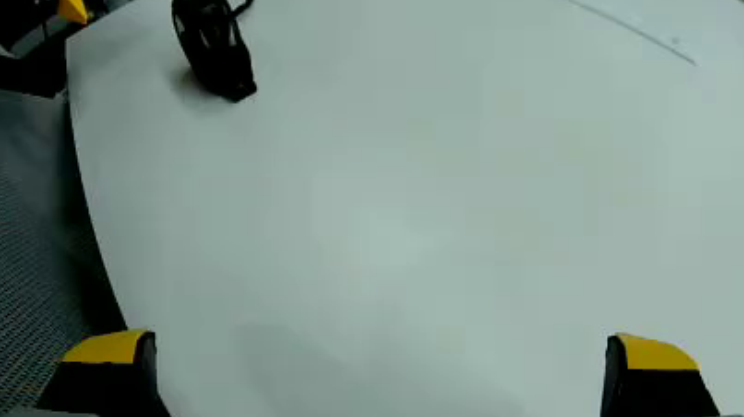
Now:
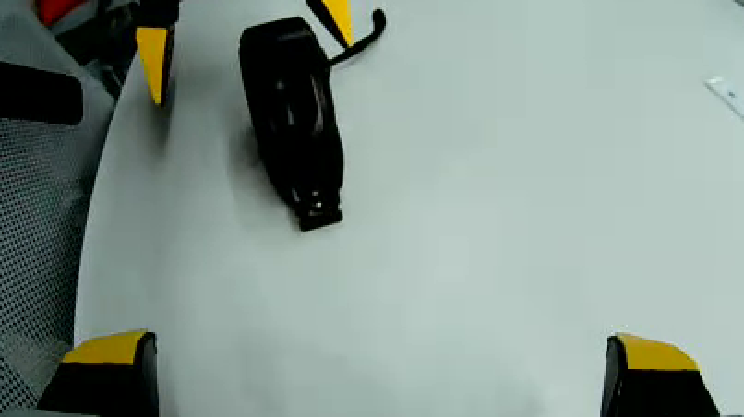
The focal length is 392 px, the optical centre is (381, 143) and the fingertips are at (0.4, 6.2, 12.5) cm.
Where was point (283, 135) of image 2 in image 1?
[211, 48]
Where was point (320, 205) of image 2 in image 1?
[245, 86]
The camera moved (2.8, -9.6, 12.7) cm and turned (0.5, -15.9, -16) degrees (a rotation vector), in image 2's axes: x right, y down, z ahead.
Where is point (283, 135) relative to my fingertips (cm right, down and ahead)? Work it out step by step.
Same point in image 1: (211, 48)
Lens distortion: too large to triangulate
Estimated depth ≈ 21.1 cm
Right of the camera = (x - centre x) · depth / focal length = (283 - 381) · 21.1 / 392 = -5.3 cm
Down from the camera = (y - centre y) · depth / focal length = (135 - 143) · 21.1 / 392 = -0.4 cm
Offset = (right, down, depth) - fingertips = (-5.3, -0.4, 21.1) - (0.4, 6.2, 12.5) = (-5.7, -6.6, 8.6) cm
Between the fingers? no
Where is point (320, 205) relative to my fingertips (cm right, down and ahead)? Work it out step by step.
Same point in image 1: (245, 86)
Lens distortion: small
Corrected for the turn = (245, 86) rotated by (-0.5, 15.9, 16) degrees = (377, 73)
Shift in y = 73 - 205 = -132 px
Pixels from centre = 73 - 143 = -70 px
Depth = (focal length · move down - pixels from centre · move ahead) / shift = (392 · (-9.6) - (-70) · 12.7) / (-132) = (-3763.2 - (-889)) / (-132) = -2874.2 / (-132) = 21.8 cm
Right of the camera = (x - centre x) · depth / focal length = (320 - 381) · 21.8 / 392 = -3.4 cm
Down from the camera = (y - centre y) · depth / focal length = (205 - 143) · 21.8 / 392 = 3.4 cm
Offset = (right, down, depth) - fingertips = (-3.4, 3.4, 21.8) - (0.4, 6.2, 12.5) = (-3.8, -2.8, 9.3) cm
Between the fingers? no
